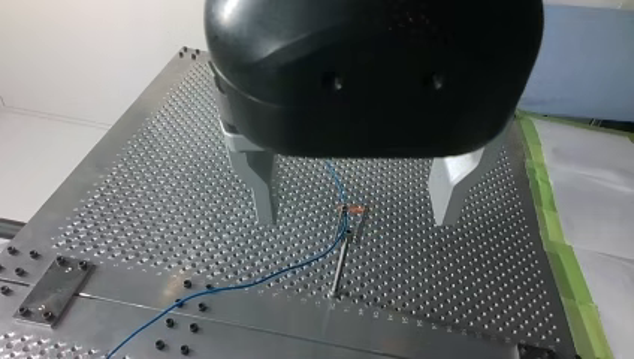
how far away is point 220,247 from the camera in this shot
Use inches. Write numbers in words.
Twenty-six inches.
How far is point 528,112 from point 223,174, in inches? Write numbers in words.
Thirty inches.
camera to point 223,174 distance pls
Use inches. Write numbers in words.
Thirty-one inches.
From where the camera sits, does point 6,56 lie nearer than point 154,264? (Y/N)
N.
Now determine: point 528,112 or point 11,63, which is farther from the camera?
Point 11,63.
Depth reading at point 293,265, in inches? Write numbers in words.
Twenty-six inches.
